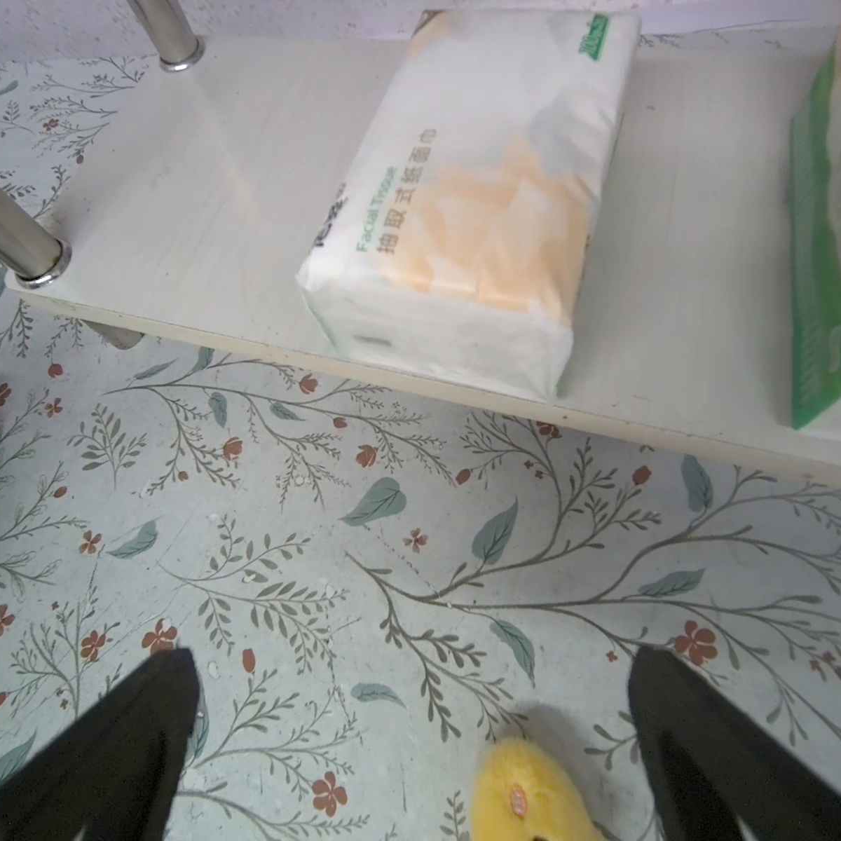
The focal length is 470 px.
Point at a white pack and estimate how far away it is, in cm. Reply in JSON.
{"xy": [439, 278], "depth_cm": 13.6}
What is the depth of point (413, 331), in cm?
15.8
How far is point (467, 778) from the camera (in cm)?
19.2
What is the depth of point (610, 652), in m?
0.202
